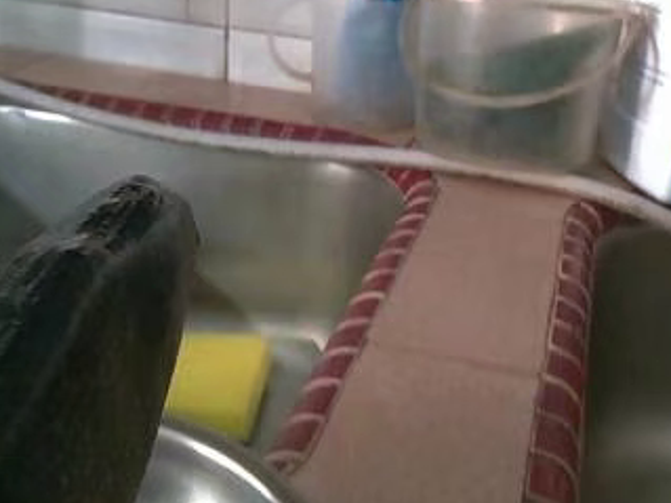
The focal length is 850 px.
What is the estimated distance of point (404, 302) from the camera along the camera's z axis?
338 millimetres

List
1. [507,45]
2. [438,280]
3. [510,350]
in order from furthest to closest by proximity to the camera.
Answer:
[507,45] > [438,280] > [510,350]

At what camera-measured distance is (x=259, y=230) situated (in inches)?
20.56

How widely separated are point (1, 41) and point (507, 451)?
52.3 cm

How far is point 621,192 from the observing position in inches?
16.79

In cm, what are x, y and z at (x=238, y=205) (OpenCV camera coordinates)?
(-5.8, -2.9, 51.9)

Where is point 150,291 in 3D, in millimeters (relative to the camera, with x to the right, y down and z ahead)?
(-18, 4, 86)

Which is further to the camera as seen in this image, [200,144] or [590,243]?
[200,144]

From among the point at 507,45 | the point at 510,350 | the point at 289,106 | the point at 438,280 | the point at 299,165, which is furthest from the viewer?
the point at 289,106

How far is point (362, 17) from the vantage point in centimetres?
47.5

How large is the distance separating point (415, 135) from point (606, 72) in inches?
4.27

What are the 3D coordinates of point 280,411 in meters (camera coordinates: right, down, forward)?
(-0.031, 0.093, 0.510)

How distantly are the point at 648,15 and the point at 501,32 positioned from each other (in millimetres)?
87

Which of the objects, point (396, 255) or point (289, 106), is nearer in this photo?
point (396, 255)

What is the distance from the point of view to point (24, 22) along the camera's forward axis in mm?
619

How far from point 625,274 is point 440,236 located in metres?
0.12

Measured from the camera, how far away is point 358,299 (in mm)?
343

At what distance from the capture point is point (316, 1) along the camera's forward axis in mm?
494

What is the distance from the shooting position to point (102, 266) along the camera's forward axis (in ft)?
0.25

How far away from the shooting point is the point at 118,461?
0.264 feet

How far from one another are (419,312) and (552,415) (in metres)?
0.07

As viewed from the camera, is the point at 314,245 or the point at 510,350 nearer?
the point at 510,350

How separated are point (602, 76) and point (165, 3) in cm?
31.4
